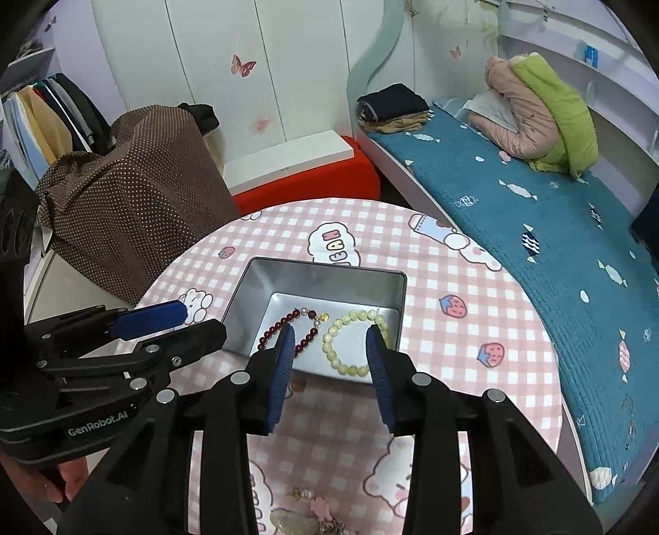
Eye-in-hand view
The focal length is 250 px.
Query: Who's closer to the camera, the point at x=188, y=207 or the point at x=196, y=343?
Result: The point at x=196, y=343, it seems.
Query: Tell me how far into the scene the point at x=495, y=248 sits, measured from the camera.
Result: I'd estimate 598 millimetres.
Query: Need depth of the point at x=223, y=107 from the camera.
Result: The camera is 993 millimetres from the point at x=223, y=107.
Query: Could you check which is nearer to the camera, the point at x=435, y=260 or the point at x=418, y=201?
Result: The point at x=435, y=260, I think.
